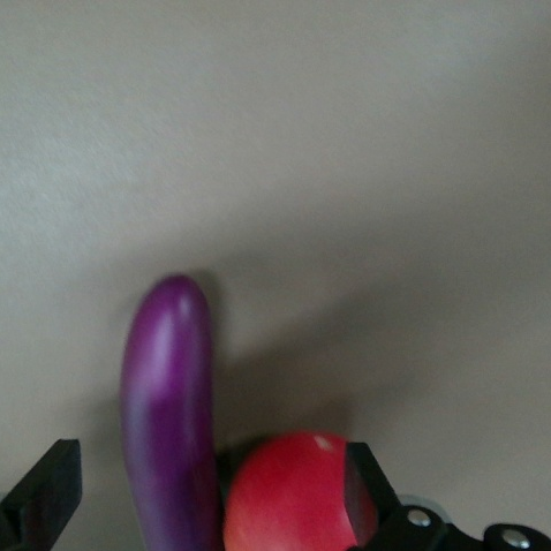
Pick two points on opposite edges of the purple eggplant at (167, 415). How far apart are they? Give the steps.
Physical size ≈ 3.8 cm
Endpoints: (121, 418), (211, 413)
Apparent size = √((211 − 121)² + (418 − 413)²) = 90 px
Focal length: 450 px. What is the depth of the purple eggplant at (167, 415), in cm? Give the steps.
Depth = focal length × physical size / apparent size = 450 × 3.8 / 90 = 19.0 cm
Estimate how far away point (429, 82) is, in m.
0.220
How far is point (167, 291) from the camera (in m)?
0.186
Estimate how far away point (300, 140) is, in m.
0.215
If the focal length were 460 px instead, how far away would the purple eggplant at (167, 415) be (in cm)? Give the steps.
Depth = focal length × physical size / apparent size = 460 × 3.8 / 90 = 19.4 cm
